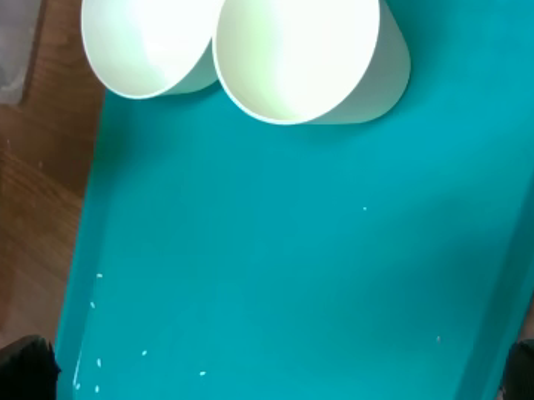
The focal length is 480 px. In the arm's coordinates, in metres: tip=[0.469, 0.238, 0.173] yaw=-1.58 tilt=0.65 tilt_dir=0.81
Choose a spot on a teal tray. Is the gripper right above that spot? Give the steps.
Teal tray: at (307, 264)
Where the gripper would land: (443, 255)
Gap right in the image ≈ -0.078 m
Gap up in the image ≈ -0.012 m
Image right, in the arm's axes = (cos(yaw), sin(yaw)) = (cos(-1.58), sin(-1.58)) = (-0.009, -1.000)
Image up, in the arm's axes = (-sin(yaw), cos(yaw)) = (1.000, -0.009)
Move = gap right · image right + gap up · image up = -0.078 · (-0.009, -1.000) + (-0.012) · (1.000, -0.009) = (-0.011, 0.078) m
New position = tip + move = (0.469, 0.238) + (-0.011, 0.078) = (0.458, 0.316) m
Length of the move = √((-0.011)² + 0.078²) = 0.079 m
Lined up (within 0.02 m)? 0.079 ≥ 0.02, so no
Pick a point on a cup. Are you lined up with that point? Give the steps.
Cup: at (310, 49)
Where the gripper would land: (443, 255)
Gap right in the image ≈ -0.037 m
Gap up in the image ≈ 0.090 m
Image right, in the arm's axes = (cos(yaw), sin(yaw)) = (cos(-1.58), sin(-1.58)) = (-0.009, -1.000)
Image up, in the arm's axes = (-sin(yaw), cos(yaw)) = (1.000, -0.009)
Move = gap right · image right + gap up · image up = -0.037 · (-0.009, -1.000) + 0.090 · (1.000, -0.009) = (0.090, 0.036) m
New position = tip + move = (0.469, 0.238) + (0.090, 0.036) = (0.559, 0.274) m
Length of the move = √(0.090² + 0.036²) = 0.097 m
Lined up (within 0.02 m)? 0.097 ≥ 0.02, so no
